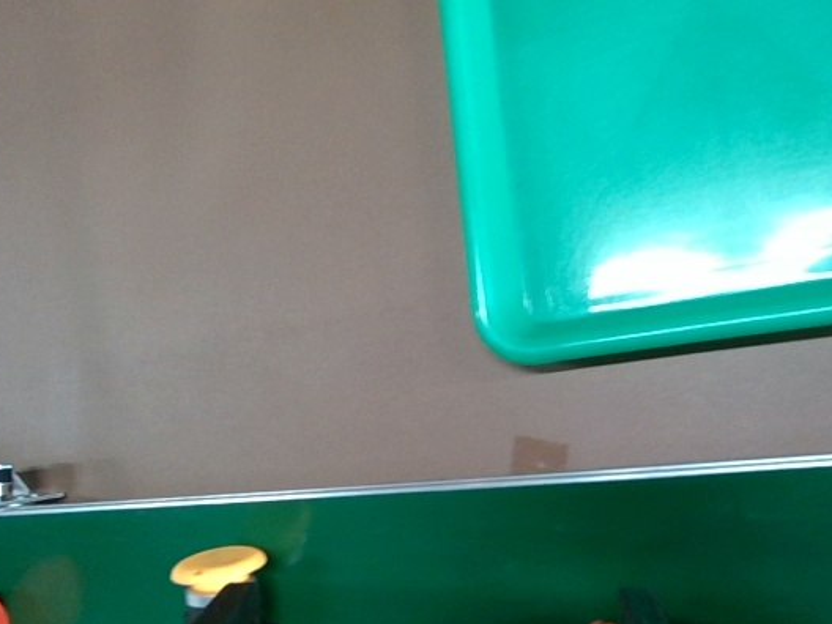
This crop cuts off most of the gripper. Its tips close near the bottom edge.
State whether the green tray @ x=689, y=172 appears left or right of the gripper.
Right.

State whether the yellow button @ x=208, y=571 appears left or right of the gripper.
Left.

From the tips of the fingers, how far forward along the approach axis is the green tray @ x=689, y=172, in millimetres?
141 mm.

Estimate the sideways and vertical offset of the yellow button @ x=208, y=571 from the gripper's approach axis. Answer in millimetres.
Left: 110 mm, down: 37 mm.

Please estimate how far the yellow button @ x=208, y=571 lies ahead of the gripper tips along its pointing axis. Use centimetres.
10.2 cm.

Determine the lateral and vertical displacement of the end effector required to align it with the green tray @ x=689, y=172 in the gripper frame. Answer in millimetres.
Right: 109 mm, up: 143 mm.

